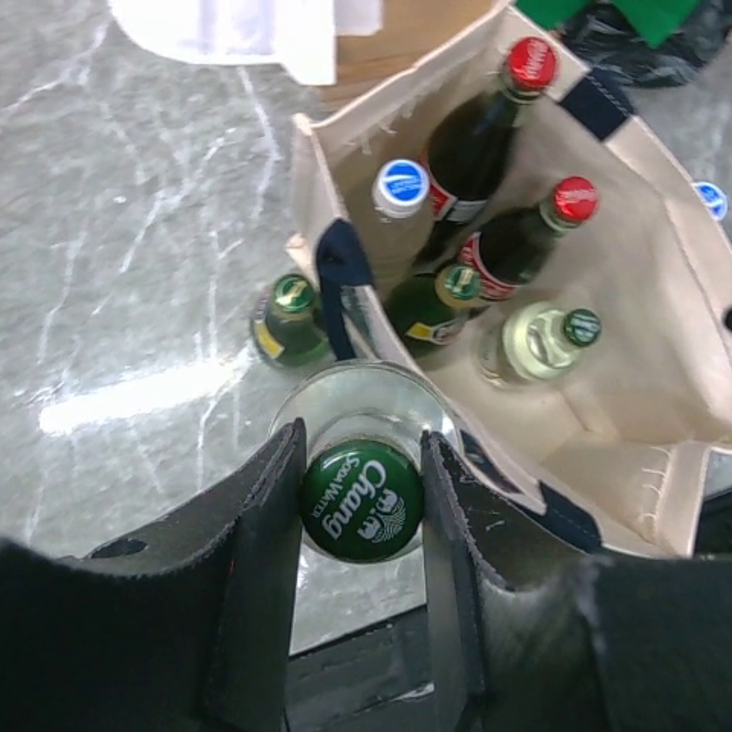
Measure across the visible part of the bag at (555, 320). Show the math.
Real size ≈ 29.1 cm
Edge pixels: (373, 90), (700, 503)
Apparent size = √((700 - 373)² + (503 - 90)²) = 527 px
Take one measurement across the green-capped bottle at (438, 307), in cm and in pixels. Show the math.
Real size ≈ 5.5 cm
Edge pixels: (422, 275), (454, 339)
Apparent size = √((454 - 422)² + (339 - 275)²) = 72 px
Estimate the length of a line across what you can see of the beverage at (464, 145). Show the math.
Real size ≈ 5.2 cm
Edge pixels: (435, 131), (506, 166)
Apparent size = √((506 - 435)² + (166 - 131)²) = 79 px
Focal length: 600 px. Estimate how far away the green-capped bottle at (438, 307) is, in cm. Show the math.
Depth = focal length × real size / apparent size = 600 × 5.5 / 72 = 45.8 cm
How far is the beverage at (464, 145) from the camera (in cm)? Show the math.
Depth = focal length × real size / apparent size = 600 × 5.2 / 79 = 39.5 cm
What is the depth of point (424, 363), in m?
0.565
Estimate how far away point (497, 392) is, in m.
0.575
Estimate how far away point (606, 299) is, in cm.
46.7
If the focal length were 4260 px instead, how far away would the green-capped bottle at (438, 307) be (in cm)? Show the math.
Depth = focal length × real size / apparent size = 4260 × 5.5 / 72 = 325.4 cm
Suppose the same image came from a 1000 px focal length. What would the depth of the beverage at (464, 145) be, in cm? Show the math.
Depth = focal length × real size / apparent size = 1000 × 5.2 / 79 = 65.8 cm
